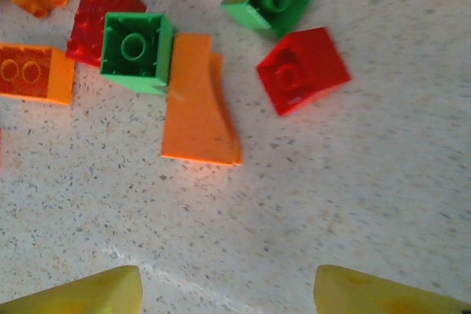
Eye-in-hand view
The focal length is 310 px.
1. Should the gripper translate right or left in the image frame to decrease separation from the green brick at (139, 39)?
left
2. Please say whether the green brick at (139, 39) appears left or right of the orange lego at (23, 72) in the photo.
right
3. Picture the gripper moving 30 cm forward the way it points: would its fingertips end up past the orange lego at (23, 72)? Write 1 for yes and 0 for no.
1
